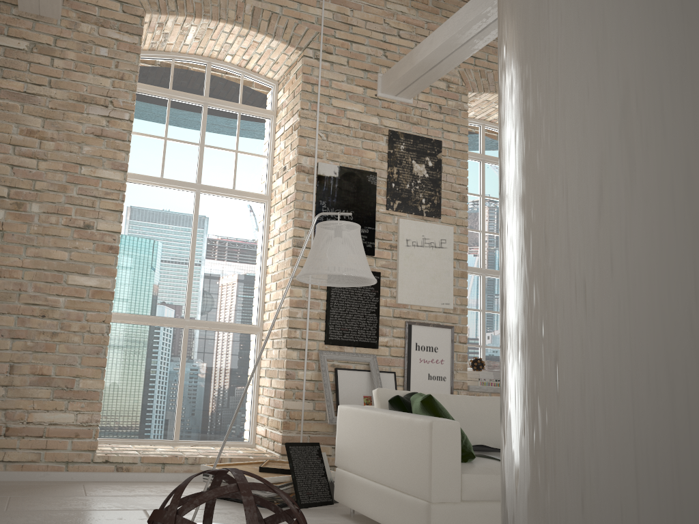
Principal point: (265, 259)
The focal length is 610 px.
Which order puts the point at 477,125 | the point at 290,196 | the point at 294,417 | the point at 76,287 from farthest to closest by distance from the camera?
the point at 477,125 > the point at 290,196 > the point at 294,417 > the point at 76,287

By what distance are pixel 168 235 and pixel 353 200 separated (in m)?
1.71

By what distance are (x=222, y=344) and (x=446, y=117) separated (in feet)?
10.1

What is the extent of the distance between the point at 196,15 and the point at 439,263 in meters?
3.09

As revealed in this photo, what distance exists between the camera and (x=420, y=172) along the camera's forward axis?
226 inches

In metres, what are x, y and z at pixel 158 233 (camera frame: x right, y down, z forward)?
(-0.98, -0.23, 5.54)

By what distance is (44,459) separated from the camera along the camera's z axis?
4.32m

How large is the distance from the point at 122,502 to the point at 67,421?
90cm

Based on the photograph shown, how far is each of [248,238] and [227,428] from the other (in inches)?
69.4

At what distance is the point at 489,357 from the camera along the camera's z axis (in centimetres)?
652

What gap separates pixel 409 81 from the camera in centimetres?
546

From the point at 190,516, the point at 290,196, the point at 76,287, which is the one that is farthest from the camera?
the point at 290,196

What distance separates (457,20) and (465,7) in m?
0.11

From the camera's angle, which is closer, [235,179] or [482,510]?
[482,510]

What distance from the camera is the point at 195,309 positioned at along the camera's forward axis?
18.2 ft

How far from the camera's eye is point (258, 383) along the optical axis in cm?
559

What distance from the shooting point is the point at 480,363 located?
580cm

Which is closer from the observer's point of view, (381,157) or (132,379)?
(132,379)

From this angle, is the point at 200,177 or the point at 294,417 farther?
the point at 200,177

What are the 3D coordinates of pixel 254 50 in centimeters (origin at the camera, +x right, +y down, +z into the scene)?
(-10, -195, 570)

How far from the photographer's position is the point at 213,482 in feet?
6.75

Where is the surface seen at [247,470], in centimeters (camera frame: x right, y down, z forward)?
(-13, 148, 425)

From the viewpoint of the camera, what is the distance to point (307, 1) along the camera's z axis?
5624 millimetres
